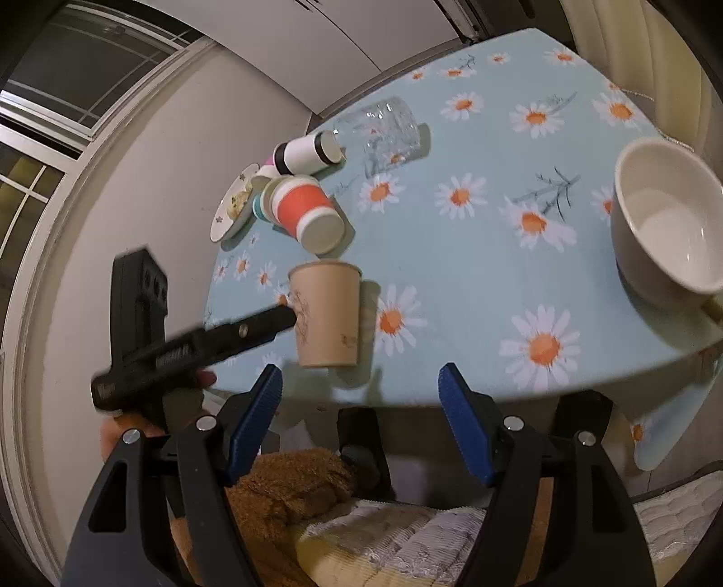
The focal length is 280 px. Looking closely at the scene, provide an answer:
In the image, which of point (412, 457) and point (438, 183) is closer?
point (438, 183)

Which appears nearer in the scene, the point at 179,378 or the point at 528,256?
the point at 179,378

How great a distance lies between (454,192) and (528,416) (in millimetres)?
484

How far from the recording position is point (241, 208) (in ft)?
1.643

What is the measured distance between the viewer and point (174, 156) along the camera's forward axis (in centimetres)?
74.8

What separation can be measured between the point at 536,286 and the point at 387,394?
0.148 m

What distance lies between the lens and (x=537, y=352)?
15.8 centimetres

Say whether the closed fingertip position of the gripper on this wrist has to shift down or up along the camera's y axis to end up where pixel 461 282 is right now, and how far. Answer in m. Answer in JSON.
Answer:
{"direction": "up", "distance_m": 0.051}

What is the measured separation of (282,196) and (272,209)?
0.033 m

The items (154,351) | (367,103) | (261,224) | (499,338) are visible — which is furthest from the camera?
(261,224)

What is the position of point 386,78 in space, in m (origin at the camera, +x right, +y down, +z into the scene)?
(0.158, -1.241, 1.183)

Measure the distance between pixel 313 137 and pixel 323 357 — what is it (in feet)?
1.034

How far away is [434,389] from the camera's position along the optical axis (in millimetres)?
200

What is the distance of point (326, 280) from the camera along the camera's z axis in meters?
0.232

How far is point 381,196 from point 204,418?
0.945ft

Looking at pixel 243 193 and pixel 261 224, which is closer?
pixel 261 224

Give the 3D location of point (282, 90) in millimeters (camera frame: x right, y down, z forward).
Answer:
(-455, -1263, 1272)

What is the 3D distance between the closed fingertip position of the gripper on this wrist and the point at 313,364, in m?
0.100

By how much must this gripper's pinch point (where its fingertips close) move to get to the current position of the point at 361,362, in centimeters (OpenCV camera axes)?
(0.2, 2.1, 12.3)

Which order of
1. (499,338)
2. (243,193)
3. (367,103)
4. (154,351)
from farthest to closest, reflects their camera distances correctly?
(243,193)
(367,103)
(499,338)
(154,351)

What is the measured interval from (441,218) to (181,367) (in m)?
0.239

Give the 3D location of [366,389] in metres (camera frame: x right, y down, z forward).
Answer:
(0.008, 0.080, 0.239)

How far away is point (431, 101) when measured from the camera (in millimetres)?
299

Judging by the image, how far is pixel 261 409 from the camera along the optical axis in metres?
0.091

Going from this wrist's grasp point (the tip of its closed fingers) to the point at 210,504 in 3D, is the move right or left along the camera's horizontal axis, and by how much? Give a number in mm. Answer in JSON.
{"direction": "left", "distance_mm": 35}

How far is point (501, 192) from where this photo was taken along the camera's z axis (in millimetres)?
208

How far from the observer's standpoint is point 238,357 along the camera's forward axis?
1.314 feet
